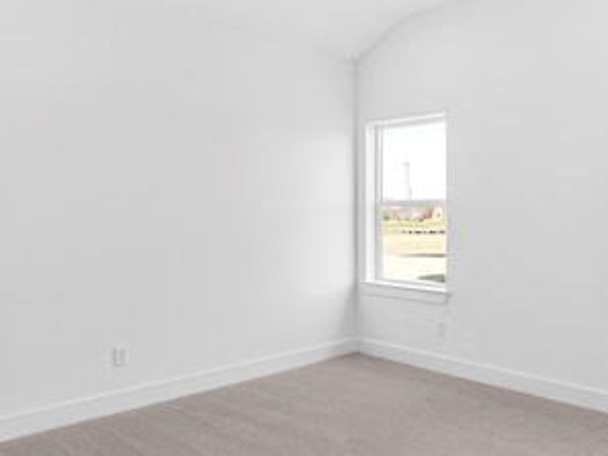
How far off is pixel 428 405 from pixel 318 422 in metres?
0.75

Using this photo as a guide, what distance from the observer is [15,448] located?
3.35m

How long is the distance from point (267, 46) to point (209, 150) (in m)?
1.00

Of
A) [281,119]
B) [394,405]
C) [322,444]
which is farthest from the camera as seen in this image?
[281,119]

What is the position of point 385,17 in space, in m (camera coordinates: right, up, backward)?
(0.67, 1.70, -4.74)

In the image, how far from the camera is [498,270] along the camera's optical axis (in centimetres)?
419

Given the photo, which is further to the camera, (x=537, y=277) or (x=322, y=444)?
(x=537, y=277)

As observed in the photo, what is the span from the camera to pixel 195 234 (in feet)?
14.1

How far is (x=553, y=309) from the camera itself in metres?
3.87

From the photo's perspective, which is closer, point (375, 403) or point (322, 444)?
point (322, 444)

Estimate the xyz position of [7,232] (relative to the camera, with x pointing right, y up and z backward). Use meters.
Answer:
(-1.64, -0.02, -3.47)

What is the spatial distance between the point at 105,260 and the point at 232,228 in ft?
3.19

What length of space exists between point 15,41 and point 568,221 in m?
3.49

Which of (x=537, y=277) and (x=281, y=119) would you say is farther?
(x=281, y=119)

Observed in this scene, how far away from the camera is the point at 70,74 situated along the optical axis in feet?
12.1

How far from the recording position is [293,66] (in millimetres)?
4835

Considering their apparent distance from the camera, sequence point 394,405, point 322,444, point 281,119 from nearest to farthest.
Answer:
point 322,444 < point 394,405 < point 281,119

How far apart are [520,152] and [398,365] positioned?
1.97m

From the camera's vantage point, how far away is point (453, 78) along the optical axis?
4443mm

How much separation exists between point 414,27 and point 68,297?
322 cm

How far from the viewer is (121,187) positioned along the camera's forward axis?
12.9 feet

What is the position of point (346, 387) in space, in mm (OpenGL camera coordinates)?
(321, -1133, -4301)

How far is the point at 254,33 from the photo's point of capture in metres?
4.58
